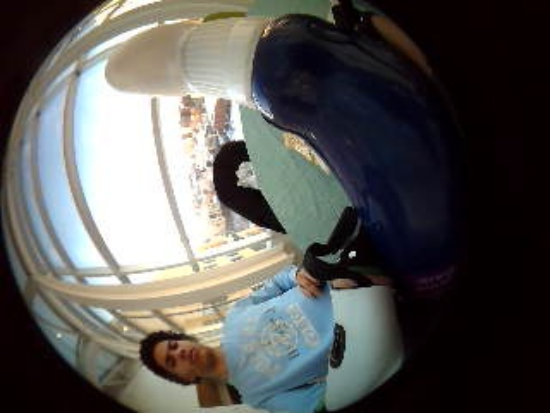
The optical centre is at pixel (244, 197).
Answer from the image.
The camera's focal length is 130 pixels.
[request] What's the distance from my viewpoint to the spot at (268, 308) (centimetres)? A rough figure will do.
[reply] 36 cm, roughly.
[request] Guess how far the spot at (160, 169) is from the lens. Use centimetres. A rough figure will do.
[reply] 118 cm.
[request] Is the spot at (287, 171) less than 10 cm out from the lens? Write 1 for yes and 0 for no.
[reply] 0
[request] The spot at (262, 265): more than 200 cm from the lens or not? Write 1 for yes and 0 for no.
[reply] 0
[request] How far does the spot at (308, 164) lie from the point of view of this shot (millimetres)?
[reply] Depth: 248 mm.
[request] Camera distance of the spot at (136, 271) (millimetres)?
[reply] Its depth is about 1399 mm.
